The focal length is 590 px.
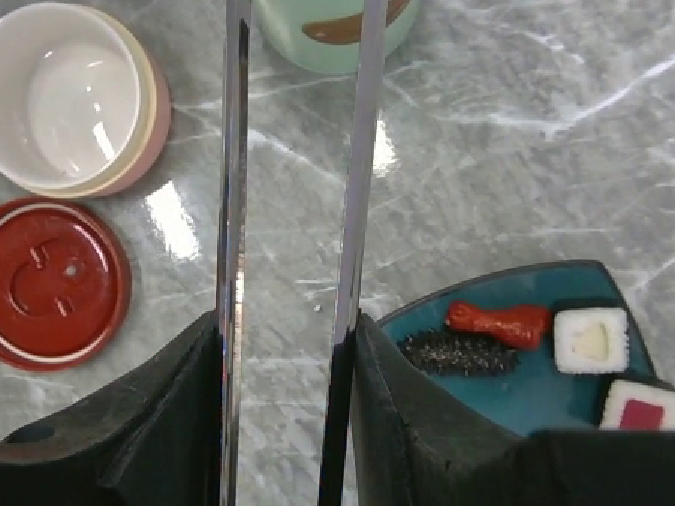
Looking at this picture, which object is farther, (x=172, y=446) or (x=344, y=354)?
(x=344, y=354)

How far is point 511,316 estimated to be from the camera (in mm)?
361

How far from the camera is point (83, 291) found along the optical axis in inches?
15.32

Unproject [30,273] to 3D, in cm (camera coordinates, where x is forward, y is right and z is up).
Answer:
(39.1, -21.0, -1.4)

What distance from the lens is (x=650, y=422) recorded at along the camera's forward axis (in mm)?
348

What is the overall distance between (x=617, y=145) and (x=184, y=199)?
28.2cm

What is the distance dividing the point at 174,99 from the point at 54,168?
90mm

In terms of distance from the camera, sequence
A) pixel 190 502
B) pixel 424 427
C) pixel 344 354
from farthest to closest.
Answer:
pixel 344 354 > pixel 190 502 > pixel 424 427

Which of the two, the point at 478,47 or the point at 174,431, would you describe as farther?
the point at 478,47

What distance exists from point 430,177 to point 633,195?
0.129 metres

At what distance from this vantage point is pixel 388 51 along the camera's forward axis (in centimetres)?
37.4

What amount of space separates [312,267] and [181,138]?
123 millimetres

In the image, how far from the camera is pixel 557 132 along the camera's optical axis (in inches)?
15.03

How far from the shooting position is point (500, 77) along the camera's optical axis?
0.381 metres

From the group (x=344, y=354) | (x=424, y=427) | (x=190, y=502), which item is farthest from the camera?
(x=344, y=354)

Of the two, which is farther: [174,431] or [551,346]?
[551,346]

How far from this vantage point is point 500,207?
38.5 cm

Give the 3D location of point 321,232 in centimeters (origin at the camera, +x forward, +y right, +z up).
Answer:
(39.0, -1.1, 1.3)

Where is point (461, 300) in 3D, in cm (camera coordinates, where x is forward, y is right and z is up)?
(37.0, 7.7, -2.9)

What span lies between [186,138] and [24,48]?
4.41 inches

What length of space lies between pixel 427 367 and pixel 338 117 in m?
0.169

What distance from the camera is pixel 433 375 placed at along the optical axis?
0.371 meters

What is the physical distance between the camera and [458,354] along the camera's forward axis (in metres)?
0.360
